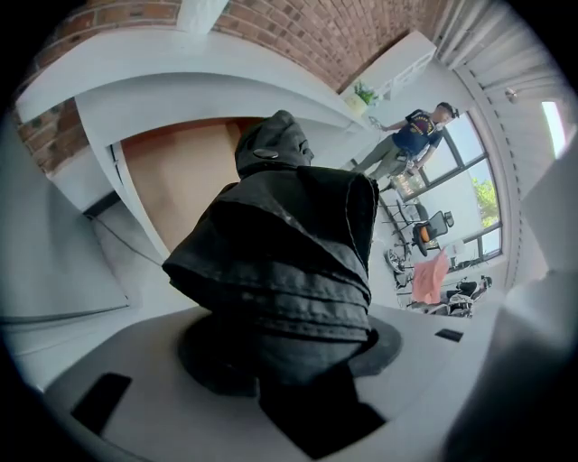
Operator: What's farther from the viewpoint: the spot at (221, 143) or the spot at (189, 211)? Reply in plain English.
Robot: I think the spot at (221, 143).
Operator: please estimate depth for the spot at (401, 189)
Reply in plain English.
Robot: Maybe 2.172 meters.
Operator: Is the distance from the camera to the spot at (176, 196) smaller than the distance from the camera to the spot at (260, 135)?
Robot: No.
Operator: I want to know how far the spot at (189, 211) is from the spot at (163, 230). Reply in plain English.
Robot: About 0.062 meters, straight-line.
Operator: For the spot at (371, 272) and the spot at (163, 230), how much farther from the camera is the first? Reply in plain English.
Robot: Approximately 1.240 meters.
